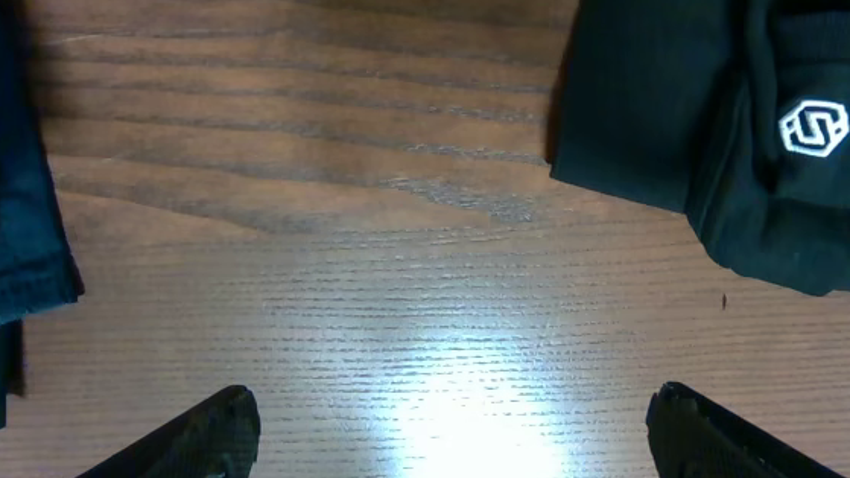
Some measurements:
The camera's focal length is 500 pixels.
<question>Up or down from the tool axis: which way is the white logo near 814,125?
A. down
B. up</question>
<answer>B</answer>
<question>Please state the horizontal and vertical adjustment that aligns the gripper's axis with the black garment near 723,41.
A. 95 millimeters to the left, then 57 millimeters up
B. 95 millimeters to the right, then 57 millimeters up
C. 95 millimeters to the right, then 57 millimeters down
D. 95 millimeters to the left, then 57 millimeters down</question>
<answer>B</answer>
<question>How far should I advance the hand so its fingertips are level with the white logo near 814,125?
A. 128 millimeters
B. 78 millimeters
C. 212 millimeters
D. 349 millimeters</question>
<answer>B</answer>
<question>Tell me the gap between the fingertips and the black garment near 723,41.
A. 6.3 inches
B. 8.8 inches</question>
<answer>A</answer>
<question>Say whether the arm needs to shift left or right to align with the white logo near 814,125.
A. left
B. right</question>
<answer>B</answer>
